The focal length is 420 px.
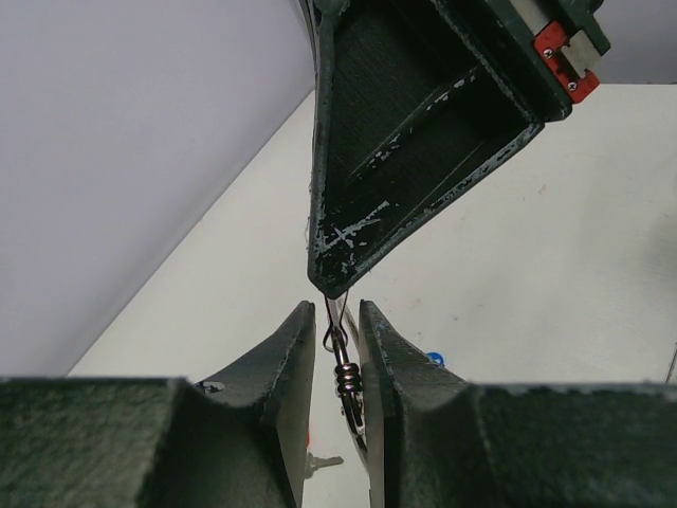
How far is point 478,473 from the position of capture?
0.115ft

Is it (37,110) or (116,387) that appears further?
(37,110)

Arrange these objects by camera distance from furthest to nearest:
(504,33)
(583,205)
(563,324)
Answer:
(583,205)
(563,324)
(504,33)

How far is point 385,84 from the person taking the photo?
119mm

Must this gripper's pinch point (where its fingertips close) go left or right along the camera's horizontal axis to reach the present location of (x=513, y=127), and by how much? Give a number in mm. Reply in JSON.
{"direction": "right", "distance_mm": 49}

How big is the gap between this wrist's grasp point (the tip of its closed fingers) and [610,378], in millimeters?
330

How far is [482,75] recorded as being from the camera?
0.110 m

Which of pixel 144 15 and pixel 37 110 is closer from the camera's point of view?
pixel 37 110

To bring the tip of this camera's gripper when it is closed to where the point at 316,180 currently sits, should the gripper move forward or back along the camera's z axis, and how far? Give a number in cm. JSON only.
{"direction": "back", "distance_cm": 2.4}

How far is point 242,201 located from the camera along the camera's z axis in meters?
0.746

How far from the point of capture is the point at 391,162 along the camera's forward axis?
4.93 inches

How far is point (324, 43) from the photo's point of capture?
0.359 feet

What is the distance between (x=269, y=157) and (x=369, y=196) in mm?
705

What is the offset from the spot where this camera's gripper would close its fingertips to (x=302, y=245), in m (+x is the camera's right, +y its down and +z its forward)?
(-0.055, -0.038, 0.468)

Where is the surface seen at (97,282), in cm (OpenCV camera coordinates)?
(-40.5, 4.0, 69.0)

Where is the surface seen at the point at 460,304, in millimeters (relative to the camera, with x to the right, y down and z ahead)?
(135, 51, 459)

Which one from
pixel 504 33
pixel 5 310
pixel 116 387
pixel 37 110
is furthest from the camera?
pixel 5 310

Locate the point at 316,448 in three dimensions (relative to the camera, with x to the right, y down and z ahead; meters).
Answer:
(-0.023, 0.198, 0.431)

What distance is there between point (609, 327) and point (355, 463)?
0.274 m

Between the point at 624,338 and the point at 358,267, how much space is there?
0.356 m

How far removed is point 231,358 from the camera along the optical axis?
54.8 cm

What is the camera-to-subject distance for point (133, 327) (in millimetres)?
668

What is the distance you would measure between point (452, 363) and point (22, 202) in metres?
0.620

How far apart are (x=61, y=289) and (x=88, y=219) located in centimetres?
11.9

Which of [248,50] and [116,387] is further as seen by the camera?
[248,50]

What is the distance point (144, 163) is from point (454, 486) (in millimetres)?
757

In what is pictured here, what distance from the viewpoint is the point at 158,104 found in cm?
68.4
